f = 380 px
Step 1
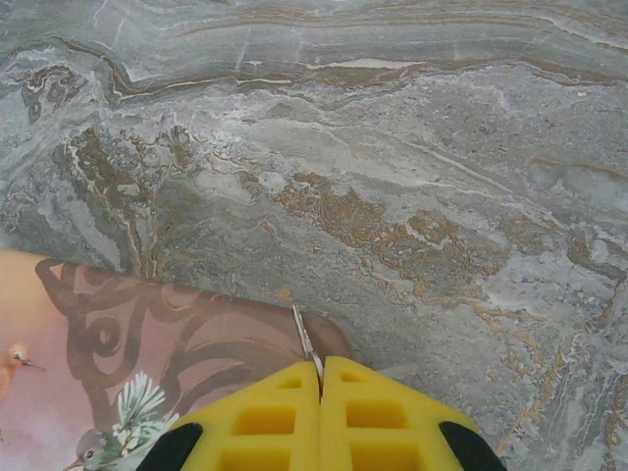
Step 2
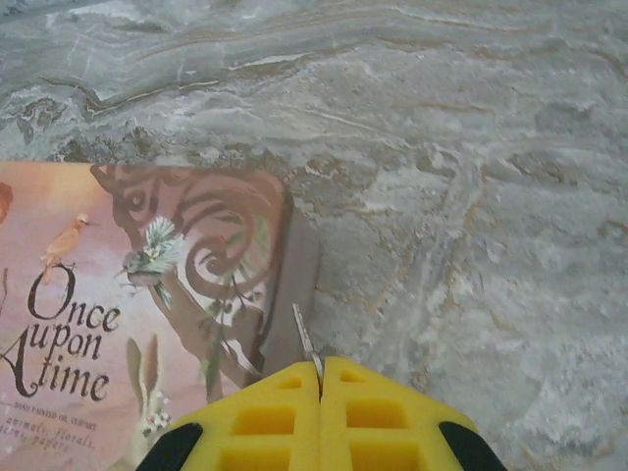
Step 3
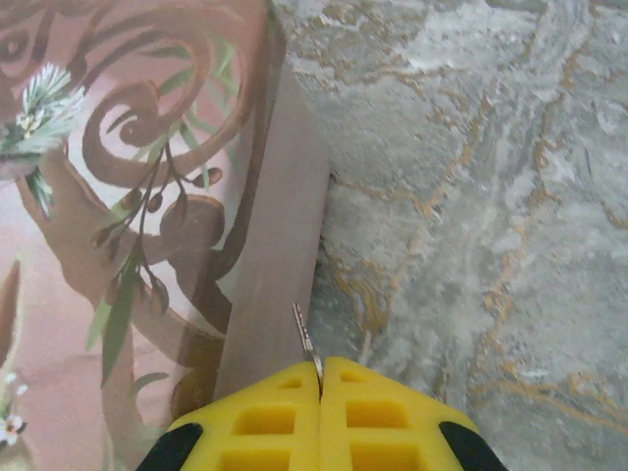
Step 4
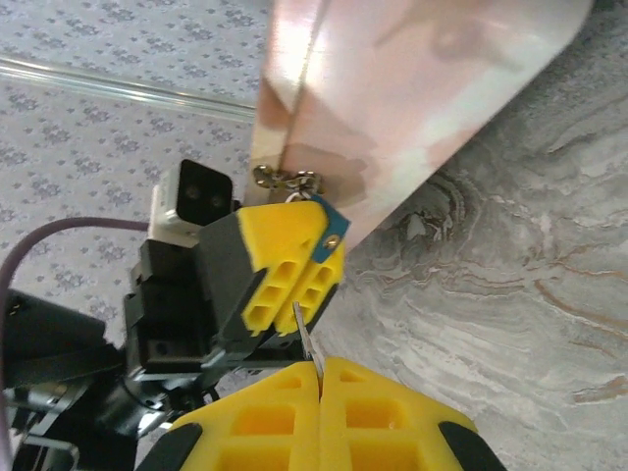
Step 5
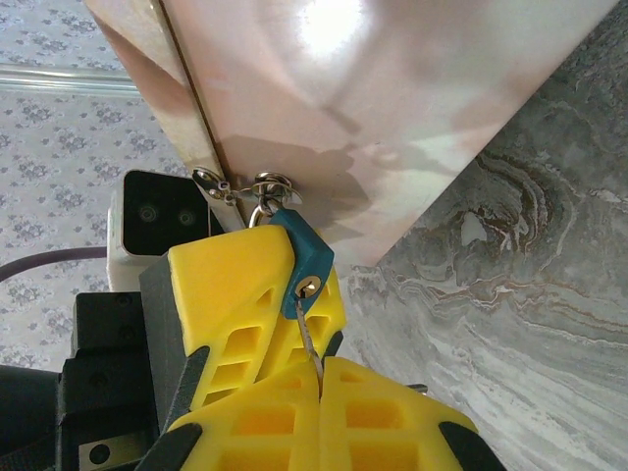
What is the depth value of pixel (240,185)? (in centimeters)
13.3
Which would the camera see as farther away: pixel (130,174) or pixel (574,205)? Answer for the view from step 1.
pixel (130,174)
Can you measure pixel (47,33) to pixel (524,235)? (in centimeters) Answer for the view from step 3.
16.7
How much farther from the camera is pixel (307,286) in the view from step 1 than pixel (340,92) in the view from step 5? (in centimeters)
11.2
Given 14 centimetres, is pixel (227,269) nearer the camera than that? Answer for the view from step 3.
Yes.
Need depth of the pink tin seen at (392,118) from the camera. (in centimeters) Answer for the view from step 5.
9.3
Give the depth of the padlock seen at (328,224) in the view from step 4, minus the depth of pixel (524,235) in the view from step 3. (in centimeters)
2.4
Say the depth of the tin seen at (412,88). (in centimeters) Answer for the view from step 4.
13.2
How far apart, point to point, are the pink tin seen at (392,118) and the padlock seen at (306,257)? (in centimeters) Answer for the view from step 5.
4.2
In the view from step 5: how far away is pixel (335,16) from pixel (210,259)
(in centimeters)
7.0
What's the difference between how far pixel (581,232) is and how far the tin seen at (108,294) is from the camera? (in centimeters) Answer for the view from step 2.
6.3
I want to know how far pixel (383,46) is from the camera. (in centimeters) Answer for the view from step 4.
11.8
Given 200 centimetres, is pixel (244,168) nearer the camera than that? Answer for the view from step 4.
Yes.
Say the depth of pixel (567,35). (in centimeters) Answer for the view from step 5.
6.6
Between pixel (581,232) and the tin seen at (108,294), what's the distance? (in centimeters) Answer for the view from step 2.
24.2
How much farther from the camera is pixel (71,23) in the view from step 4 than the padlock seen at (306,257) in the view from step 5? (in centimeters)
54.5
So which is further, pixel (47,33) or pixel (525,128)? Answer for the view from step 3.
pixel (525,128)
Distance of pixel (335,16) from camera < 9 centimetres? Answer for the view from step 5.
Yes.
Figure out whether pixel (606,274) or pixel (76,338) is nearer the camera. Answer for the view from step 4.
pixel (606,274)
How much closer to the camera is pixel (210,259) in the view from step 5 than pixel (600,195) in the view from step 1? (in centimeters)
7.6
